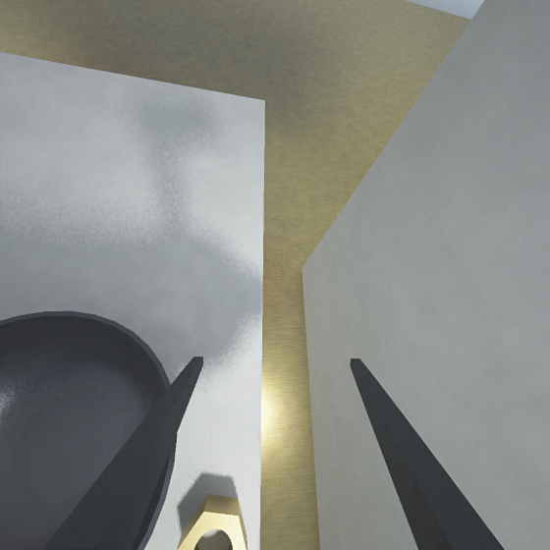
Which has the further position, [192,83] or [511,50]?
[192,83]

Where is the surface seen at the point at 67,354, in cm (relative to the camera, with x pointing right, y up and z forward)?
(-15.6, -5.9, 15.9)

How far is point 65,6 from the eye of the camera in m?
1.464

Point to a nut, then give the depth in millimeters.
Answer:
(212, 518), 135 millimeters

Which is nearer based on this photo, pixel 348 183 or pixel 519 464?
pixel 519 464

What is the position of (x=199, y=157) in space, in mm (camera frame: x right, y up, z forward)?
(-98, 152, 275)

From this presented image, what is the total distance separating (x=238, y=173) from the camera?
0.276 meters

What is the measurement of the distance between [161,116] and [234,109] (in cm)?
10.5

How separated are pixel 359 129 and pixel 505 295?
1.674 metres

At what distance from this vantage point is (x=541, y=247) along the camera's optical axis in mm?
198

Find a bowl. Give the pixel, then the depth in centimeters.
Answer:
(69, 417), 15.4 centimeters

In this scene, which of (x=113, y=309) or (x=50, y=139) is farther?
(x=50, y=139)

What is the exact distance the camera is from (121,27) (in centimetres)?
147.5

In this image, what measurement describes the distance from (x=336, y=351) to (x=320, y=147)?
1263 mm

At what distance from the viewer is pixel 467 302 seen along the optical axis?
25.9 centimetres

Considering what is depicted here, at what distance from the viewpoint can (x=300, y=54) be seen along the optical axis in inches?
68.76

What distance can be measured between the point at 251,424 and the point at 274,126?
1582 millimetres

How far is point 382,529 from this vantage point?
0.382 m

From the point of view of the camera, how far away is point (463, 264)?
0.267 metres
